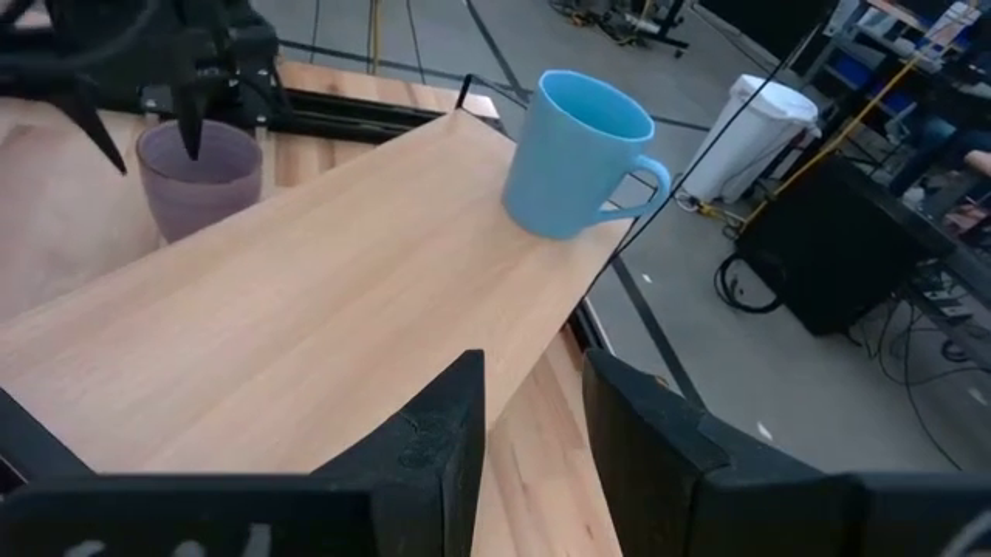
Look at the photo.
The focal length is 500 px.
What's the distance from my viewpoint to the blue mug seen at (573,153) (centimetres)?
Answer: About 32.8cm.
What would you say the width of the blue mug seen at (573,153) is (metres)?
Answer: About 0.110m.
